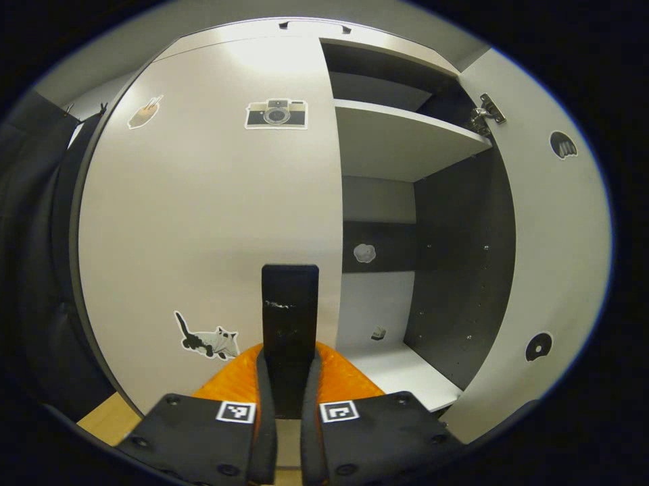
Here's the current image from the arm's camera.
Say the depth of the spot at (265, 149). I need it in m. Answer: 0.142
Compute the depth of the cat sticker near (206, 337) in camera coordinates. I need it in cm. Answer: 13.4
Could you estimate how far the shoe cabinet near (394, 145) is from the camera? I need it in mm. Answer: 286
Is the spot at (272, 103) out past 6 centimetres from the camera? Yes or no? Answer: yes
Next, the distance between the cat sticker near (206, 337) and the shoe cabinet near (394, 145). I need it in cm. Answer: 35.5
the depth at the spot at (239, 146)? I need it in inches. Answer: 5.5
